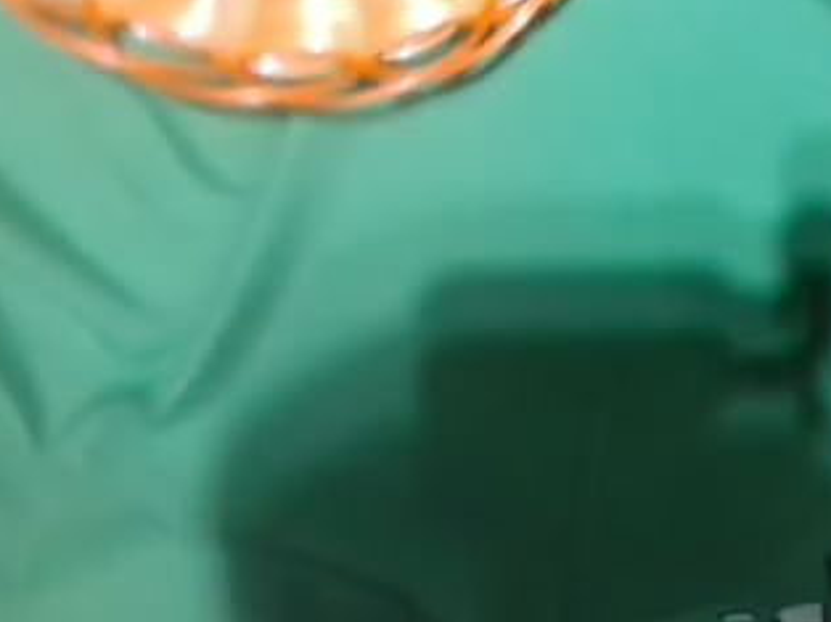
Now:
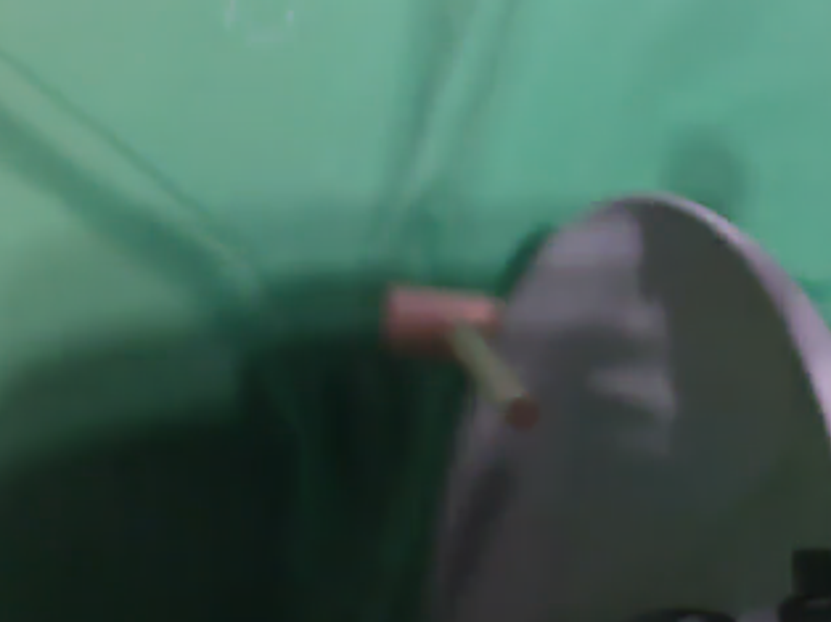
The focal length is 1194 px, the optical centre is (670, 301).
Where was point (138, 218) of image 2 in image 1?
out of view
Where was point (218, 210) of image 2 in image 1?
out of view
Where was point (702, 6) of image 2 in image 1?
out of view
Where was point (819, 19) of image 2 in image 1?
out of view
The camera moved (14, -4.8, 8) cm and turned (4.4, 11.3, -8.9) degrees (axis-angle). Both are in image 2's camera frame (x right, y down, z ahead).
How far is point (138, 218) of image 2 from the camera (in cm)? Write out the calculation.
Same point in image 1: out of view, so can't triangulate
Estimated depth: about 33.3 cm
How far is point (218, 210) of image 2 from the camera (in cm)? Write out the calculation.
Same point in image 1: out of view, so can't triangulate
Estimated depth: about 33.9 cm
